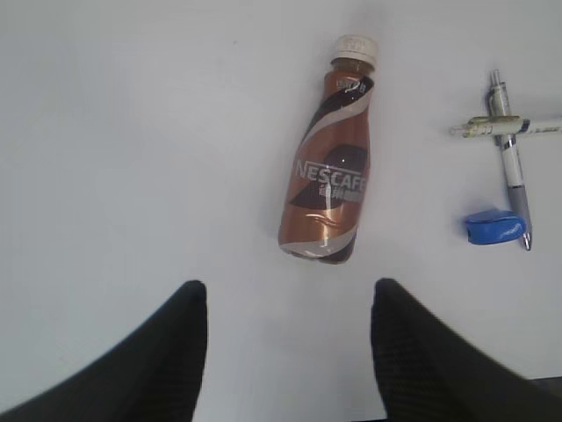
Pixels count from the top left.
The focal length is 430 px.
Depth check: which is nearer the camera, the point at (95,319) or the coffee bottle at (330,175)? Use a full sentence.
When the point at (95,319) and the coffee bottle at (330,175) are compared by distance to the camera, the closer is the coffee bottle at (330,175).
the depth at the point at (392,79)? Tell me briefly.
The depth at the point at (392,79) is 35.2 cm.
Check whether the distance from the camera to the point at (388,198) is below 19 cm.
no
What's the depth of the point at (177,169) in this frame? Use a full sentence.
The distance from the camera to the point at (177,169) is 35.5 cm.
Is the point at (443,374) less than 20 cm out from the lens?
yes
